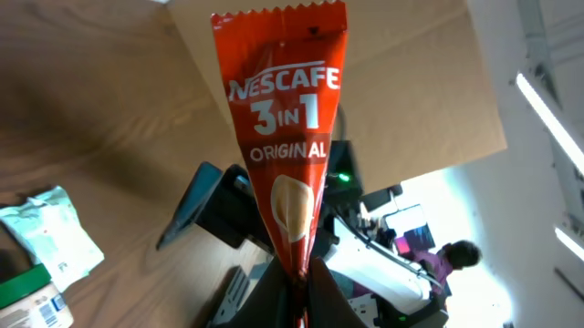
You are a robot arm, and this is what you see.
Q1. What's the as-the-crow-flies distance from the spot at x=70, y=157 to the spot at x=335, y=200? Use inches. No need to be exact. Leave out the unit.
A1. 17

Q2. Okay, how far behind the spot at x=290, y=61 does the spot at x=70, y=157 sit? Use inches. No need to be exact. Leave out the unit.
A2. 16

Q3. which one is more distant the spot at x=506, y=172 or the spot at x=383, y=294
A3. spot at x=506, y=172

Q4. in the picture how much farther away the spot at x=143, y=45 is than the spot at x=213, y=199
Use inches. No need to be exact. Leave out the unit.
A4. 18

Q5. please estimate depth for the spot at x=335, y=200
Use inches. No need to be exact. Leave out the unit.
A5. 14

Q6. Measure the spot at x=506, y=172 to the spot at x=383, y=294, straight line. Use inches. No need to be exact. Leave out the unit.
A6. 142

